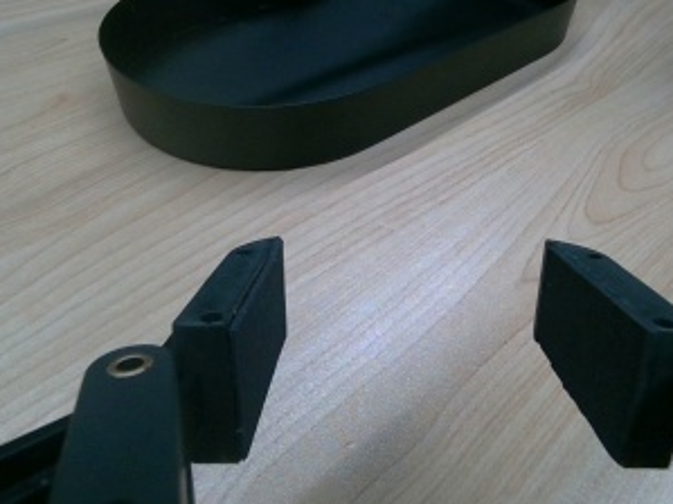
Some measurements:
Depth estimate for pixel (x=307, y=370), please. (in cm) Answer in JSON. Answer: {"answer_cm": 14.7}
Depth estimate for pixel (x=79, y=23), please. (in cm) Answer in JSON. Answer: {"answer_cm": 29.8}
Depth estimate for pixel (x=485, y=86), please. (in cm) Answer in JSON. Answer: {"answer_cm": 25.6}
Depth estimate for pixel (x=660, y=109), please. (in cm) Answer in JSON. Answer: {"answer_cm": 24.3}
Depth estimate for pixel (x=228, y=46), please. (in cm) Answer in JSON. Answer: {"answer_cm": 27.7}
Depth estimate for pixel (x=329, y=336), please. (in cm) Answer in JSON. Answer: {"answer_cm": 15.5}
